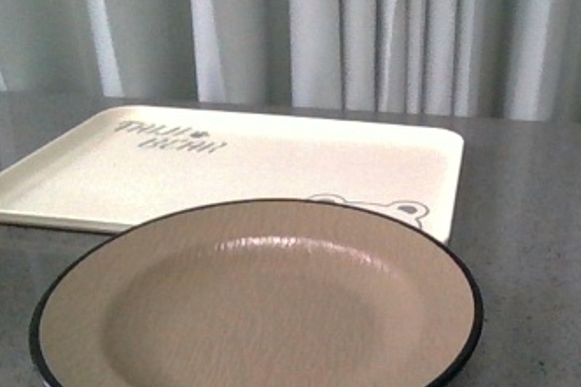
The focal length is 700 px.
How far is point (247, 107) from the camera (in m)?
0.79
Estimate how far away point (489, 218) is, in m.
0.55
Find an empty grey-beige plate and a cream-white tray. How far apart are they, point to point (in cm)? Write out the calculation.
Empty grey-beige plate: at (258, 317), depth: about 38.5 cm
Cream-white tray: at (233, 161), depth: about 64.4 cm
Offset in the image plane: about 14.6 cm
Depth offset = 64.4 - 38.5 = 25.9 cm
Straight-line distance = sqrt(offset in the image plane^2 + depth offset^2) = sqrt(14.6^2 + 25.9^2) = 29.7 cm
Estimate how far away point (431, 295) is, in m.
0.37
